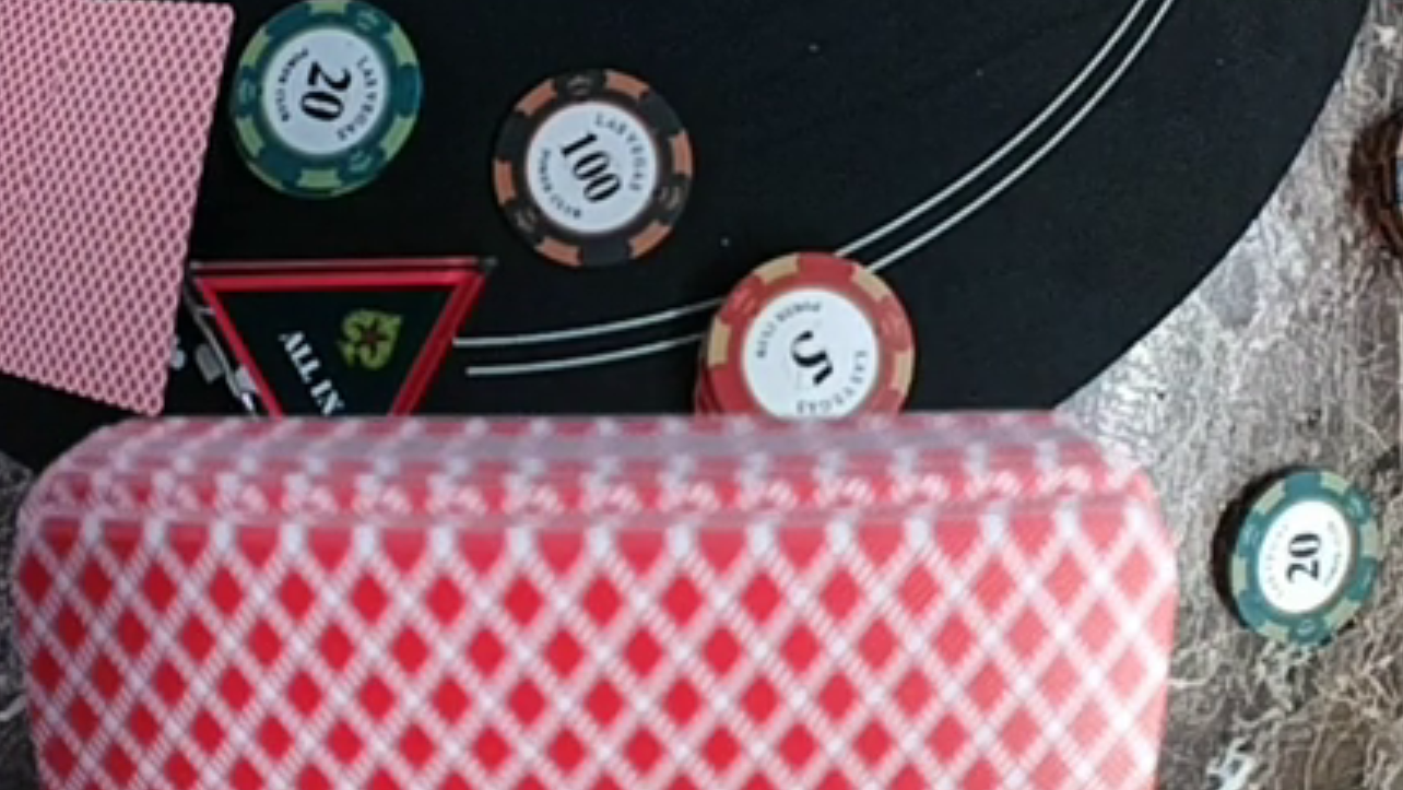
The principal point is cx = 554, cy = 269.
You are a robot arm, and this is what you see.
[request] Taking the camera as the origin, where is the green chip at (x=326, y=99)? Express it as x, y, z in cm along x right, y down, z forward.
[reply] (-4.6, -3.4, 22.4)
[request] Determine the 3D coordinates of the red-edged triangle badge in the camera frame, defined as x right, y down, z forward, and express them in cm.
[reply] (-4.9, 1.4, 22.9)
